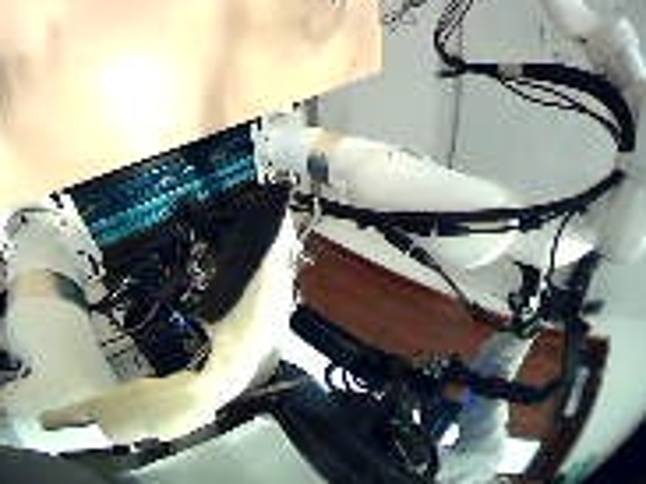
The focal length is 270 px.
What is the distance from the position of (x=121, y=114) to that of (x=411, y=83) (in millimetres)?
1148

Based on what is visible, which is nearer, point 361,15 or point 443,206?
point 443,206

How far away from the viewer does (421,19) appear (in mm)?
799

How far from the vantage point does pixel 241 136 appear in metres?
0.442

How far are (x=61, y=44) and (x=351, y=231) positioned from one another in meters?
1.825

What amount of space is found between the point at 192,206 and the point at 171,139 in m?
0.161

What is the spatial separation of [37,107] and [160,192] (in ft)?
0.773

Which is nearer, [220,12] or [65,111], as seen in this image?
[65,111]

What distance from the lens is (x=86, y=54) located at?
0.555 feet

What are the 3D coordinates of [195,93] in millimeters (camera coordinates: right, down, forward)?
(-175, -189, 298)

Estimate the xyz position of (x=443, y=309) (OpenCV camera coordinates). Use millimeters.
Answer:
(645, 414, 1530)

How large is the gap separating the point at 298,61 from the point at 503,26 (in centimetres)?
86.3

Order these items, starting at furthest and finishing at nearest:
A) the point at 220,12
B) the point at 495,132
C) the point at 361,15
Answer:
1. the point at 495,132
2. the point at 361,15
3. the point at 220,12

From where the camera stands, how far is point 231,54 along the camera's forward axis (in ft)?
0.992

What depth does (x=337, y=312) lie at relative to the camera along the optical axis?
162.4 cm

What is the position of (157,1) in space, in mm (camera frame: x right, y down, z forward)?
(-199, -262, 184)

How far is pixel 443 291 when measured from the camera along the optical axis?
1.547 metres

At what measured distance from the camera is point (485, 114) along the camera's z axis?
93.9 centimetres

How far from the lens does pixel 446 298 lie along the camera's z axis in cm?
154.7

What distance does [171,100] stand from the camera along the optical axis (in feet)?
0.913

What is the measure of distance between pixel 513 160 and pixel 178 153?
1.207 meters

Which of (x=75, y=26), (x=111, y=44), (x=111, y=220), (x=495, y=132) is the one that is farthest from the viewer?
(x=495, y=132)

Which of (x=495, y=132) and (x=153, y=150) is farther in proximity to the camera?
(x=495, y=132)
